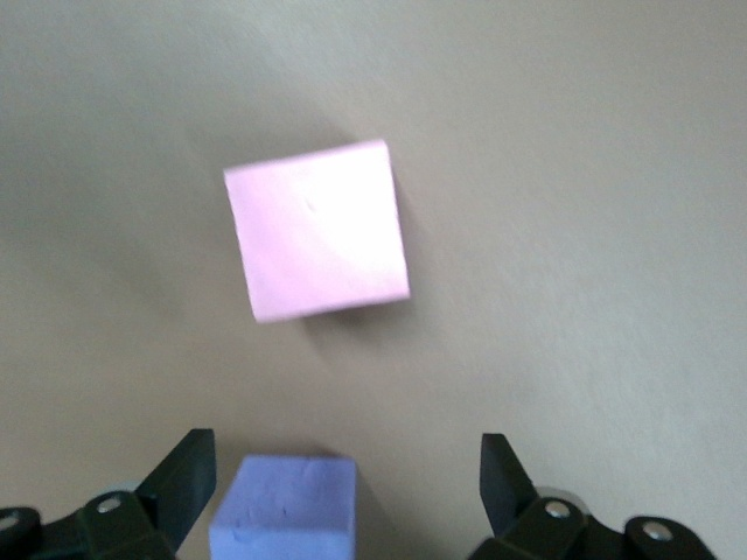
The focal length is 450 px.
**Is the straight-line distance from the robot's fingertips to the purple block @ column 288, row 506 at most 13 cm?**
yes

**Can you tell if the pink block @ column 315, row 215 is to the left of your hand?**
yes

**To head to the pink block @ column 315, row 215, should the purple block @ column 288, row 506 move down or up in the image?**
up

